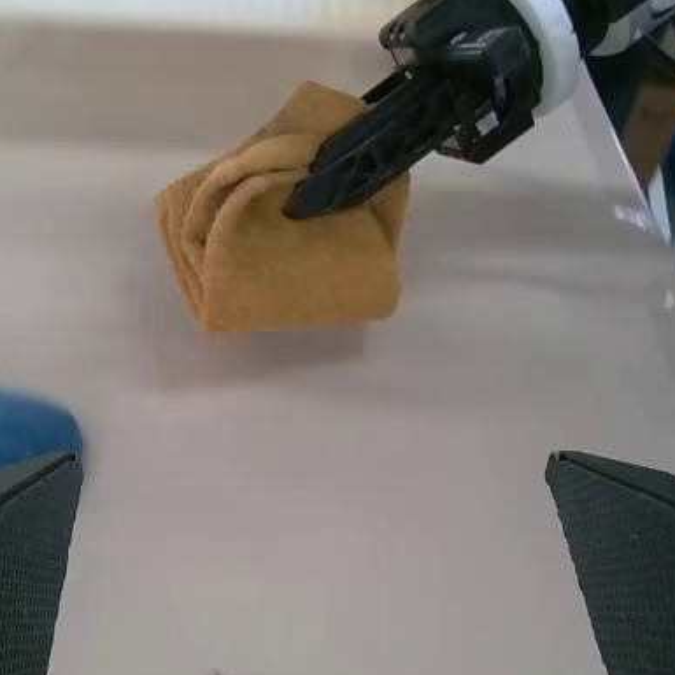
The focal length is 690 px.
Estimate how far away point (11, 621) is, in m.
0.076
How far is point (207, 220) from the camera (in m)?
0.248
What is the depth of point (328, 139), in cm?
24.9
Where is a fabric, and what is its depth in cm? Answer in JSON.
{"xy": [256, 270], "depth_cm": 24.7}
